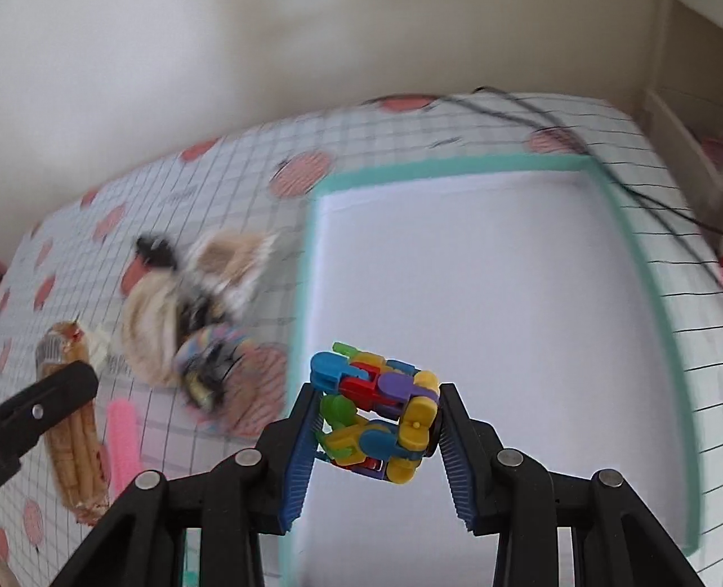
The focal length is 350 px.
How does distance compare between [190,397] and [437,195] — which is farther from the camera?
[437,195]

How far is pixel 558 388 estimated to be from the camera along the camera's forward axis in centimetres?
17.2

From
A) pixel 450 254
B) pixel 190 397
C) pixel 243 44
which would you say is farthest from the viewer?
pixel 243 44

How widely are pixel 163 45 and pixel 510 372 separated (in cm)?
55.1

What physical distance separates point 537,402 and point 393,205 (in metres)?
0.18

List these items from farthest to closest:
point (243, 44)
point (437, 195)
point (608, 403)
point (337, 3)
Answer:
1. point (243, 44)
2. point (337, 3)
3. point (437, 195)
4. point (608, 403)

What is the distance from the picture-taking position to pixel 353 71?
0.39 meters

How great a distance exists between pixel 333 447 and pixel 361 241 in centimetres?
17.8

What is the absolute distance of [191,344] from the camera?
20.9 cm

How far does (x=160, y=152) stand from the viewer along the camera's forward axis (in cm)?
49.1

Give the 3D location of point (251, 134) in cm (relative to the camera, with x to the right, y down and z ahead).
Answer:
(-14.1, -20.3, 39.4)

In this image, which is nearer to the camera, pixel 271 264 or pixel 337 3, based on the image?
pixel 271 264

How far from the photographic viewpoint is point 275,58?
1.213 feet

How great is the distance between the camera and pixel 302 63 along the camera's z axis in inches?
14.83

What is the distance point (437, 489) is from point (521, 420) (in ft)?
0.20

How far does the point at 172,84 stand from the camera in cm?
38.5

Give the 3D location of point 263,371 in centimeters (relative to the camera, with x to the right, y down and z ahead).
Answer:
(-6.7, 5.3, 22.6)

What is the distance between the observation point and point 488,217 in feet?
0.79

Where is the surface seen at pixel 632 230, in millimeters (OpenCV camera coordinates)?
(188, -45, 184)

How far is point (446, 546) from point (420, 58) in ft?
1.60

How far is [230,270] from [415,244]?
0.443ft

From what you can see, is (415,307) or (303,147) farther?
(303,147)

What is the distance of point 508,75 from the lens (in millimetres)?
362
